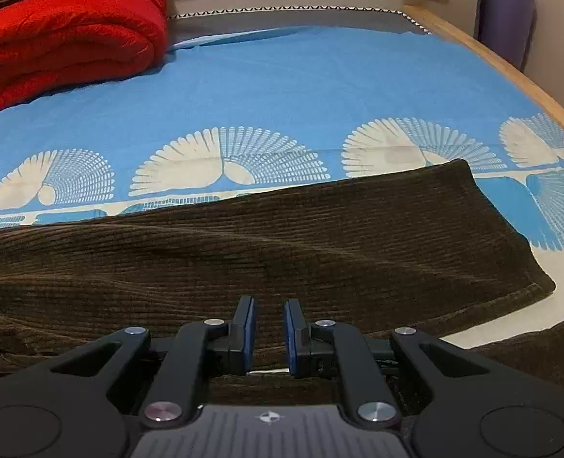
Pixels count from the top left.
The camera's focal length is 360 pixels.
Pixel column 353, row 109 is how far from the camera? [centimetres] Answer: I'd estimate 62.3 centimetres.
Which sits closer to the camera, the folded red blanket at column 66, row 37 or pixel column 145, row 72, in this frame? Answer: The folded red blanket at column 66, row 37 is nearer.
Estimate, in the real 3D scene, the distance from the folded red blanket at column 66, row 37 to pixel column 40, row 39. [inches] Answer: ~2.9 inches
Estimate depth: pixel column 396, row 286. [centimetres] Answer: Estimated at 35.9 centimetres.
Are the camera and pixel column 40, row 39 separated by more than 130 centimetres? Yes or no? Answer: no
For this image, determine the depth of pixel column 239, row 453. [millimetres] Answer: About 48 millimetres from the camera.
